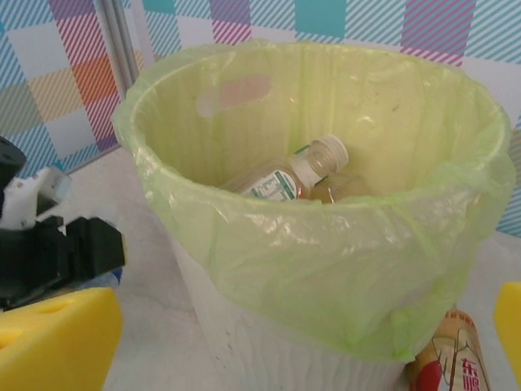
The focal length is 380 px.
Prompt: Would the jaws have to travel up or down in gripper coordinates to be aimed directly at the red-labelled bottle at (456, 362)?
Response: Down

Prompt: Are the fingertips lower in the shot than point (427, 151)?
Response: Yes

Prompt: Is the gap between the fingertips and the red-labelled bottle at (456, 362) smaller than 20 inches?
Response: Yes

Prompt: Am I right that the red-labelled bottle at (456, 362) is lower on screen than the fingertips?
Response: Yes

